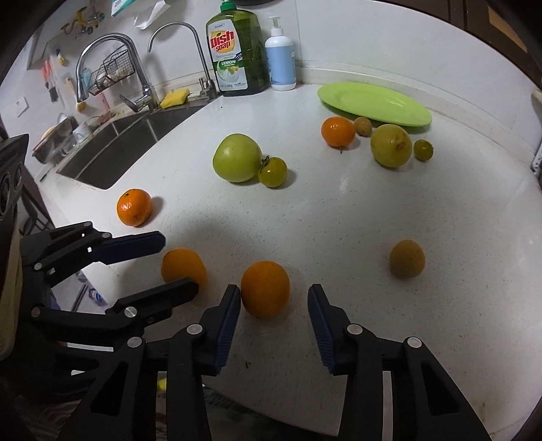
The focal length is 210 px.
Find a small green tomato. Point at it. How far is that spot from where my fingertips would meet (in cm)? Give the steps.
Where the fingertips would meet: pixel (275, 291), depth ~ 12.9 cm
Small green tomato: pixel (273, 170), depth ~ 18.4 cm
Ahead = object depth - fingertip depth = 18.4 - 12.9 = 5.5 cm
Right of the fingertips ~ -0.1 cm
Down from the fingertips ~ -9.3 cm
Distance = sqrt(ahead**2 + right**2 + down**2) = sqrt(5.5**2 + (-0.1)**2 + (-9.3)**2) = 10.8 cm
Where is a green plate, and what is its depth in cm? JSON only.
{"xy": [371, 101], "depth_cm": 31.6}
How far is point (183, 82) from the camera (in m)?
0.518
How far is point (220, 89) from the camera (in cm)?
40.0
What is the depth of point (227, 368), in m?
0.113
